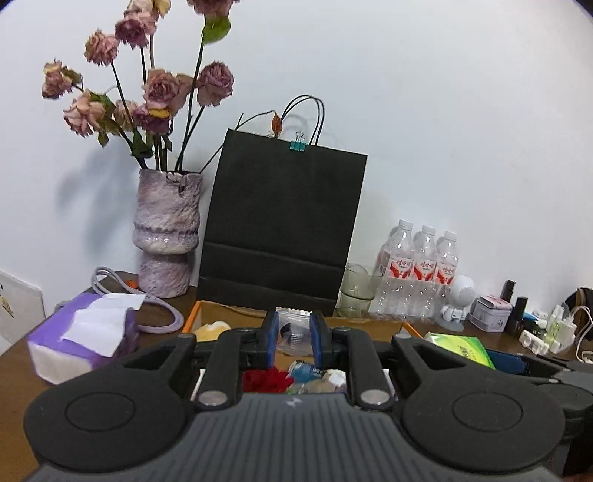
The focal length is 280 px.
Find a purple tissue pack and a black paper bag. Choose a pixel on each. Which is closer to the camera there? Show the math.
Purple tissue pack: pixel (82, 334), depth ≈ 21.7 cm
Black paper bag: pixel (282, 219), depth ≈ 47.0 cm
Compare the depths: 21.7 < 47.0
Answer: purple tissue pack
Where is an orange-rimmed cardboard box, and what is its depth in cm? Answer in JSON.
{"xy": [193, 315], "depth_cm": 32.2}
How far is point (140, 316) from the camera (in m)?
0.409
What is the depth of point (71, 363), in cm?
19.2
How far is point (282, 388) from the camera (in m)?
0.249
